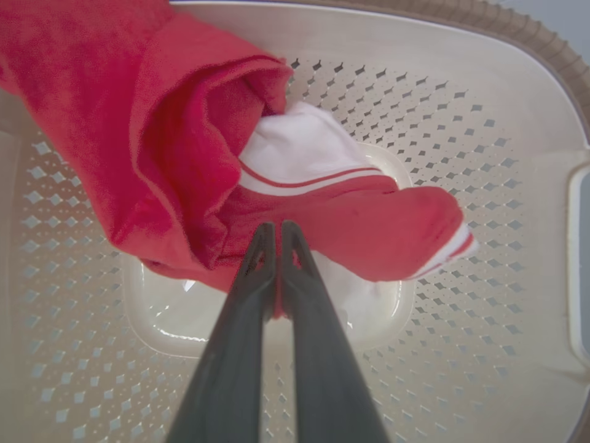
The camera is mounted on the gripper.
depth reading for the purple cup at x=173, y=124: Not in the image
